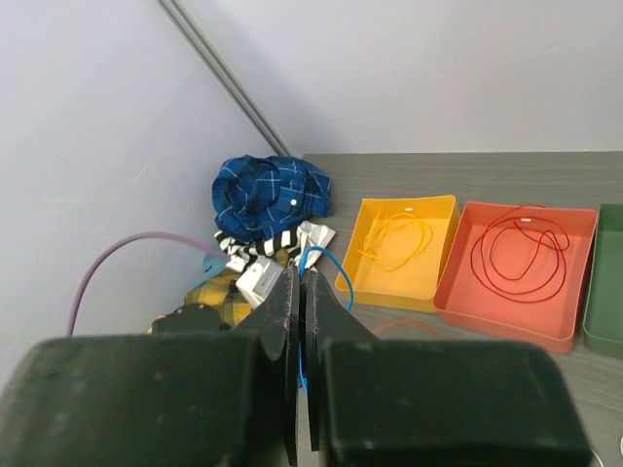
What's the distance to pixel (54, 64) from the camera position? [mm]

657 millimeters.

how far pixel (296, 110) from pixel (486, 248)
[mm]

~544 millimeters

How much distance separates the camera from pixel (486, 248)? [mm]

I'd say 642 millimeters.

Could you estimate how far pixel (194, 183) is from the camera? [mm]

Maybe 901 millimeters.

What's the z-distance of pixel (360, 26) from the camera? [mm]

Pixel (360, 26) sits about 649 millimeters away.

Checking: how far is pixel (313, 217) from my camera right now? [mm]

Around 894 millimeters.

Which is at less depth: pixel (296, 110) or pixel (583, 138)?

Pixel (583, 138) is nearer the lens.

How far apart, point to point, are pixel (194, 183) and pixel (313, 217)? [mm]

I'd say 295 millimeters.

